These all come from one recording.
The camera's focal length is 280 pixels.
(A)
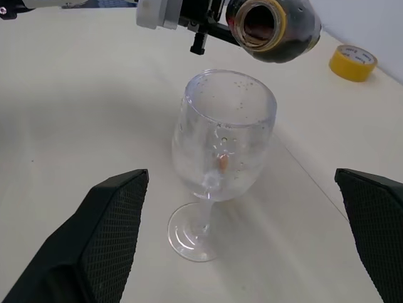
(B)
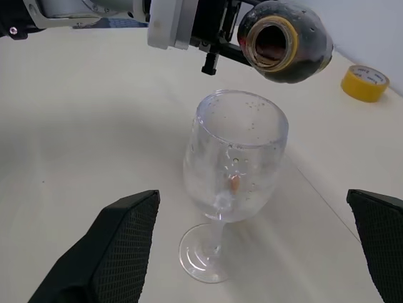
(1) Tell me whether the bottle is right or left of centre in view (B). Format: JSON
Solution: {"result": "right"}
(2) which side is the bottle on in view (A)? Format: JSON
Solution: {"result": "right"}
